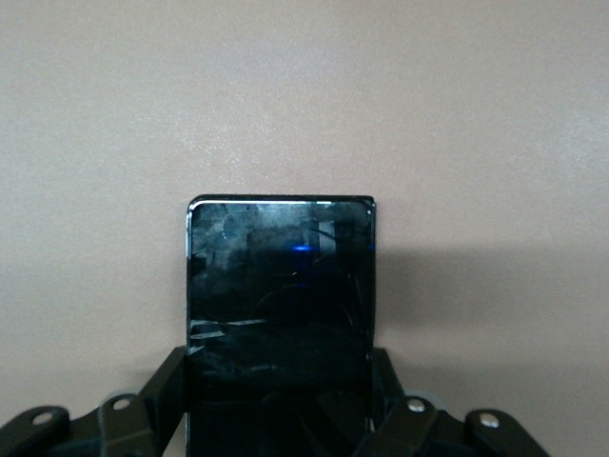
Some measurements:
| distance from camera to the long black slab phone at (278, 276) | 13.8cm |
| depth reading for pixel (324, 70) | 15.0cm |
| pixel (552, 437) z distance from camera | 15.3cm |
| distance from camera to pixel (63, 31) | 15.0cm |
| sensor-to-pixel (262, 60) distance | 15.0cm |
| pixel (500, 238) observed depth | 15.0cm |
